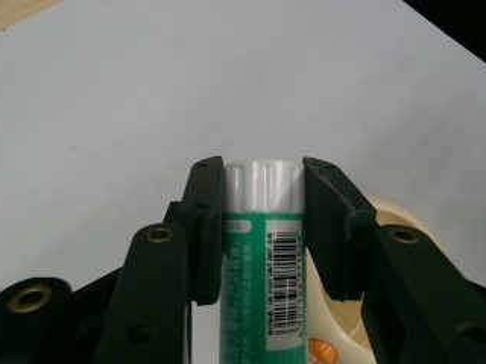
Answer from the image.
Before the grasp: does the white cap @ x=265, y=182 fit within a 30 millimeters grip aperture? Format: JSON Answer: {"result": true}
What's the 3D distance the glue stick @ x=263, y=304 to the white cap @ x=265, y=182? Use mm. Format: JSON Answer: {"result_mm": 32}
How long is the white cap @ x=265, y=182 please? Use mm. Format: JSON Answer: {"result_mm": 22}
